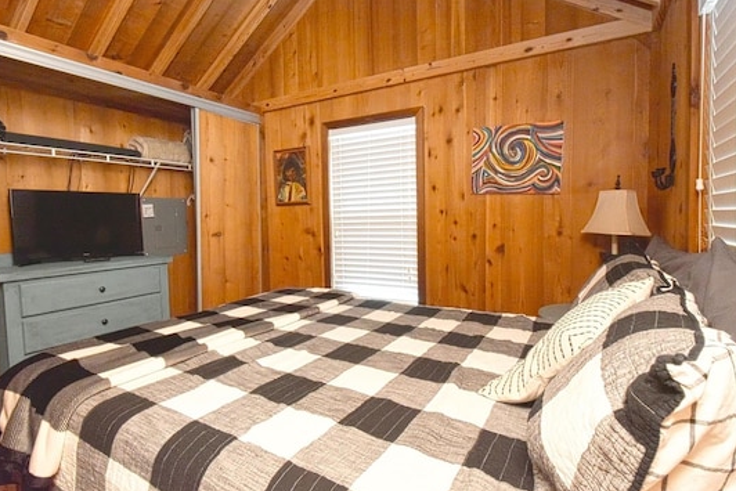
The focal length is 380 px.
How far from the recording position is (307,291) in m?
2.36

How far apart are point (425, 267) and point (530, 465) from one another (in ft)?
7.27

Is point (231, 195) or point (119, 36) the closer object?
point (119, 36)

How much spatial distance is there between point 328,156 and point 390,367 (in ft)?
7.95

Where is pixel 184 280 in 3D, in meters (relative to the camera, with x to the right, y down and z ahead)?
(-1.66, 0.31, 3.42)

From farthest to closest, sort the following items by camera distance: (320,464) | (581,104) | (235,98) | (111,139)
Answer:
(235,98) > (111,139) > (581,104) > (320,464)

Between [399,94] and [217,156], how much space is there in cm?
158

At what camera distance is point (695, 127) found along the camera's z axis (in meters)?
1.64

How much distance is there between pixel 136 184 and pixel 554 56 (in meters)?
3.28

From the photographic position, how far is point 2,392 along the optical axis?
1.16 metres

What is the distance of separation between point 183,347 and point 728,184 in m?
2.03

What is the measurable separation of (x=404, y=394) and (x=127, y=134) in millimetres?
3184

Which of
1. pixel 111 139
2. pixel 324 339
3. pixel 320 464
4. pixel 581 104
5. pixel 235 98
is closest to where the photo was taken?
pixel 320 464

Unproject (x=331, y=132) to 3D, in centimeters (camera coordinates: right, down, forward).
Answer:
(-33, -100, 334)

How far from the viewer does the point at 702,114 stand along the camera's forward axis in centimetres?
161

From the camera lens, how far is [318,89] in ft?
10.9

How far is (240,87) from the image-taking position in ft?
12.4

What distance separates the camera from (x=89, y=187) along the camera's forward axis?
9.29 ft

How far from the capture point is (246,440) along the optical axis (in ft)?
2.77

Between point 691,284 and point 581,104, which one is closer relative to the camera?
point 691,284

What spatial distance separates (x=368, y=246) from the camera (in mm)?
3269

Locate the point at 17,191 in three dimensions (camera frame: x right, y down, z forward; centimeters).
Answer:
(-217, -33, 231)

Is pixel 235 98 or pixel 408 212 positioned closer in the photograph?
pixel 408 212
